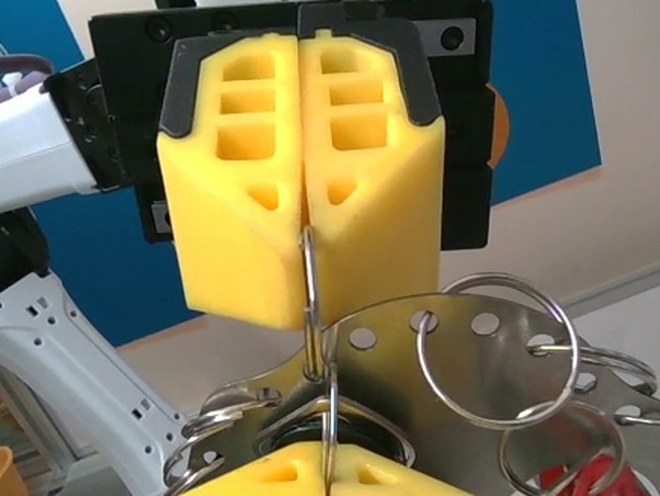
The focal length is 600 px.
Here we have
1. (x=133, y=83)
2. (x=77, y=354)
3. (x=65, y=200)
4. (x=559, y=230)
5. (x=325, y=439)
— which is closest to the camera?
(x=325, y=439)

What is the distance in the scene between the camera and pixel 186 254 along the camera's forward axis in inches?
4.09

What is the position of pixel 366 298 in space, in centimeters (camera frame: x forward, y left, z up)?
(9.2, -0.6, -0.8)

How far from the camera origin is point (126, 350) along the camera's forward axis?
744 mm

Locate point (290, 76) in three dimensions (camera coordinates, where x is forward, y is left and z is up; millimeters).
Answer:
(113, 7, 32)

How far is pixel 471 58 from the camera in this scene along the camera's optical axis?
155 mm

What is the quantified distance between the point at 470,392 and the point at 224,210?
4.7 cm

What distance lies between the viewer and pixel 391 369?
3.58 inches

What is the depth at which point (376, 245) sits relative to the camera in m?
0.092

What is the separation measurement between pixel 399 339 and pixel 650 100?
783 millimetres

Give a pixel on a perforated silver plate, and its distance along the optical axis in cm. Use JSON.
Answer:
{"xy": [447, 345], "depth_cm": 9.0}

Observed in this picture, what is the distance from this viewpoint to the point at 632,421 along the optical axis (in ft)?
0.303

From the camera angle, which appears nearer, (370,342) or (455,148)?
(370,342)

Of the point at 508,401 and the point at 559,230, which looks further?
the point at 559,230

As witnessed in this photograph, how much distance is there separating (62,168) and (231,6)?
17.7 cm

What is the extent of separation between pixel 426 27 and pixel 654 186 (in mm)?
753

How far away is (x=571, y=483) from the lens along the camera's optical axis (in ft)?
0.302

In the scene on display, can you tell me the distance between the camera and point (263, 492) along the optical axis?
7.4 centimetres
